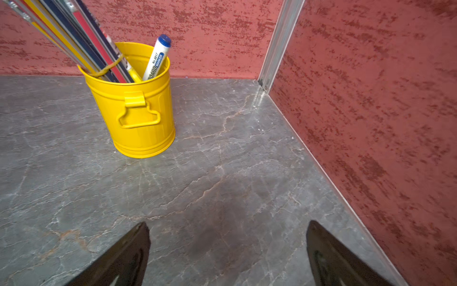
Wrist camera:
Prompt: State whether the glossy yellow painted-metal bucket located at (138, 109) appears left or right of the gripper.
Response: Left.

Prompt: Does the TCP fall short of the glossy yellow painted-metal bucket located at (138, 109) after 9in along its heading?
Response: No.

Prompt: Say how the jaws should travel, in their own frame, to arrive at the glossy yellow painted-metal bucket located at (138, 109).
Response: Left 3.9in, up 1.5in, forward 4.4in.

